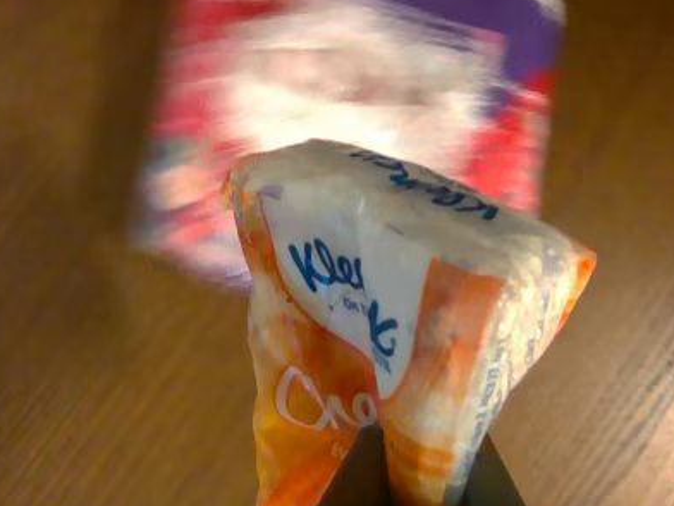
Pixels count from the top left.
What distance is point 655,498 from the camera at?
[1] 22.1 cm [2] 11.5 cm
1
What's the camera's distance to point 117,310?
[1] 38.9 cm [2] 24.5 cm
2
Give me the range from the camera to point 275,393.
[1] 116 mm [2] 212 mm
1
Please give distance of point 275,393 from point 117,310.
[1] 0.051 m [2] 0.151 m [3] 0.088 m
2
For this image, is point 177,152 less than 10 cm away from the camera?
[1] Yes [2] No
2
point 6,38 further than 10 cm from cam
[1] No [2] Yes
2
